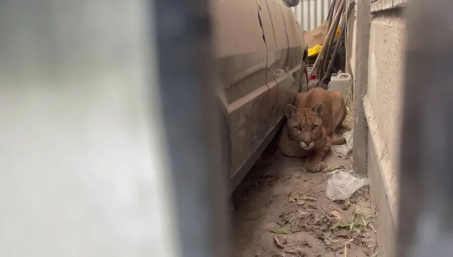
How much greater is the camera distance to the puma at x=313, y=126 than to the plastic bag at x=343, y=185? -> approximately 1.5 feet
What's the depth to the point at x=62, y=56? -> approximately 5.1 feet
Estimate how far the point at x=123, y=54 lies from the plastic bag at x=343, y=185 in the physical scene. -> approximately 5.3 feet
what is distance between the puma at x=313, y=126 and the point at x=48, y=137 -> approximately 6.5 feet
Does the point at x=442, y=184 lie beyond 9.4 feet of the camera? (yes/no) -> no
Give the depth of the point at x=123, y=54 relative to the camera. -> approximately 5.0 feet
What's the depth to the point at x=48, y=137? -> approximately 5.1 feet
